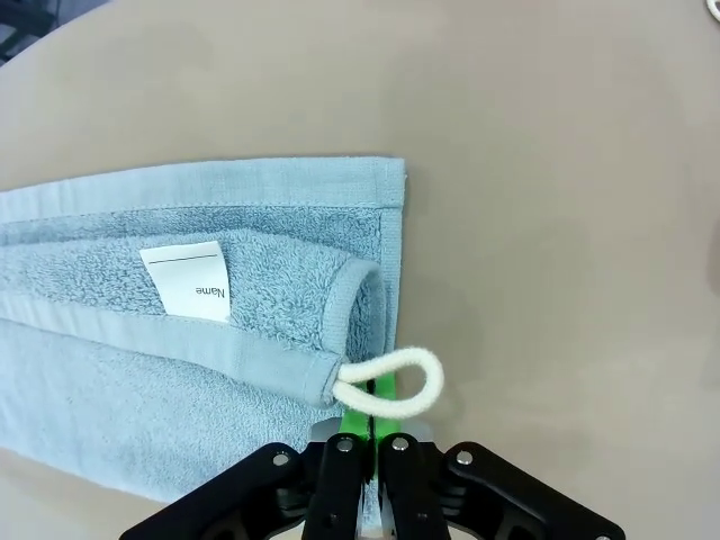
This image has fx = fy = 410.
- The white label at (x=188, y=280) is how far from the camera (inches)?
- roughly 5.7 in
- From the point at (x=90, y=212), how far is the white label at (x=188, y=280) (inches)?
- roughly 2.8 in
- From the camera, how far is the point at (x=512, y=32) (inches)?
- roughly 5.1 in
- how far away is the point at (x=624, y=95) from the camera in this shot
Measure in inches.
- roughly 5.1 in
